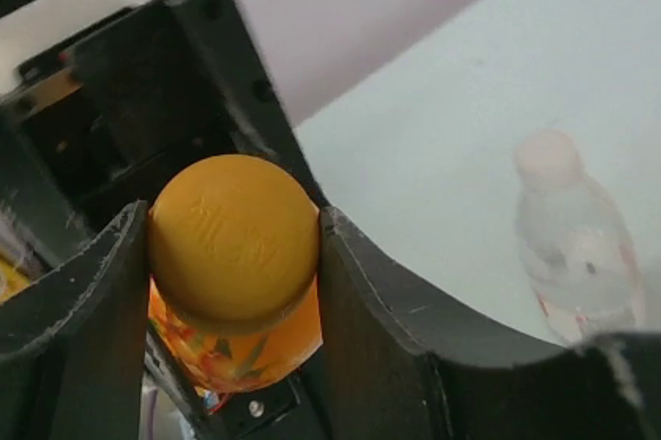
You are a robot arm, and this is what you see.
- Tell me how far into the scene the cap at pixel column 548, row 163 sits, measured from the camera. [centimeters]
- 32.4 centimeters
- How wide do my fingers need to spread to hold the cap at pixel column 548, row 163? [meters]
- 0.031 meters
